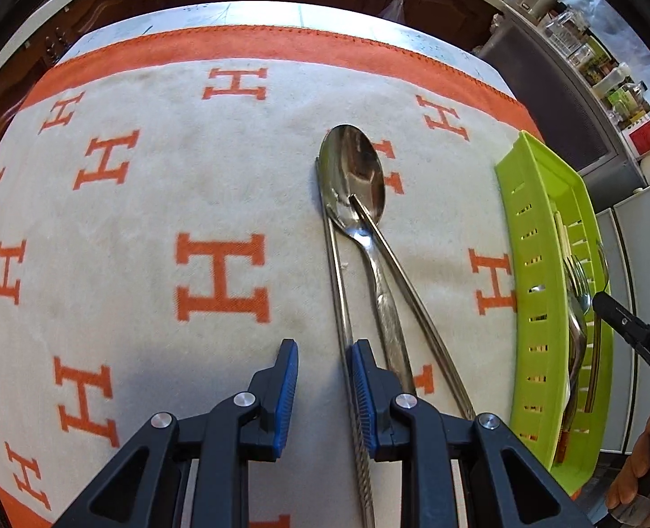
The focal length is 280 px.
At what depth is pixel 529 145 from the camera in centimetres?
15.7

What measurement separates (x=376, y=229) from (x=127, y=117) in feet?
0.63

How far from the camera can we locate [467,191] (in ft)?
0.60

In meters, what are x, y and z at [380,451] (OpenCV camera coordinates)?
(0.015, 0.051, 0.061)

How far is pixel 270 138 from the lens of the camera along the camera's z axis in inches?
6.19

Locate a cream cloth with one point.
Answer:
(153,209)

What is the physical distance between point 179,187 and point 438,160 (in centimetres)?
17.6

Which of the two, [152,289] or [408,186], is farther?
[408,186]

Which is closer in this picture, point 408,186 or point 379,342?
point 379,342

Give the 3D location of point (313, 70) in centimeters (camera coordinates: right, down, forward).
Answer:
(-0.9, -16.1, 18.7)

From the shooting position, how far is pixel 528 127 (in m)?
0.26

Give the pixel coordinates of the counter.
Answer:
[305,16]

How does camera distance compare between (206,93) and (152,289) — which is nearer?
(152,289)

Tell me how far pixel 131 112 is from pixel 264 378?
0.20 metres

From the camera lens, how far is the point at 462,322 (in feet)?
0.50

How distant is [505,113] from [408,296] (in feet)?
0.95

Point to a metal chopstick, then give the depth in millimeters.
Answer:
(346, 315), 135 millimeters

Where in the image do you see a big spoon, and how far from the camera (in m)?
(359, 191), 0.141 m

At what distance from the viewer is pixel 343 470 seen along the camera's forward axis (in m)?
0.11

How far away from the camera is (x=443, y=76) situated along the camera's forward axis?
23.4cm

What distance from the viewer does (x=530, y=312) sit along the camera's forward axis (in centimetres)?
15.1
